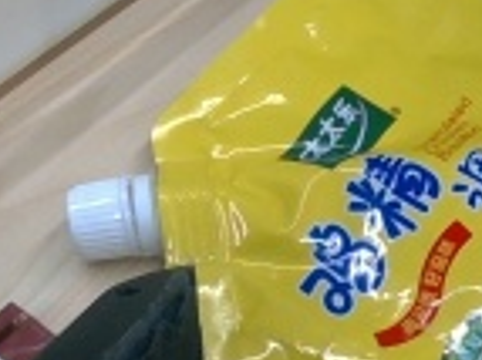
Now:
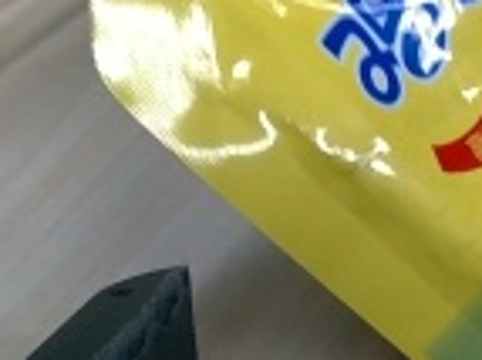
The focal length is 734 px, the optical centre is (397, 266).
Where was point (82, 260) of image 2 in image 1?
hidden
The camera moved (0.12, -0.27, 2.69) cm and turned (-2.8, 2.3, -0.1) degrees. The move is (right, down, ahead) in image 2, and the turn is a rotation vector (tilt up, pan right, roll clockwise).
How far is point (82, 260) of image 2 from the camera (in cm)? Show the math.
Match in image 1: hidden, so can't triangulate
Estimated depth ≈ 16.0 cm
